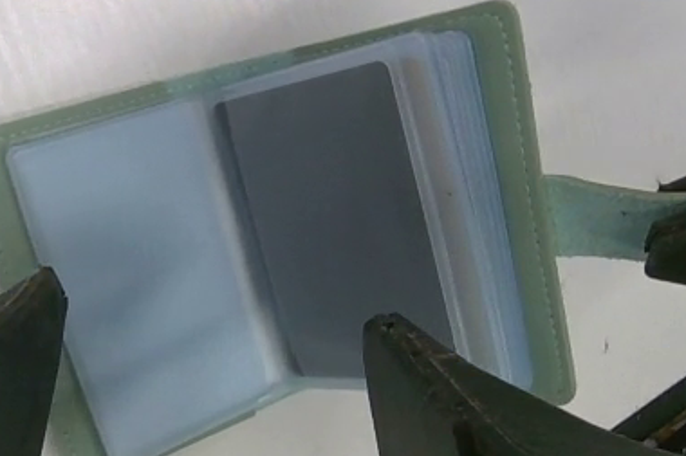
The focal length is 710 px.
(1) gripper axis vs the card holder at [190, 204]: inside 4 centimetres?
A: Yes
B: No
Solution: A
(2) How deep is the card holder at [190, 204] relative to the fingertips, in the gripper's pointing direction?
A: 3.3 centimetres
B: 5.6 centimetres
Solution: B
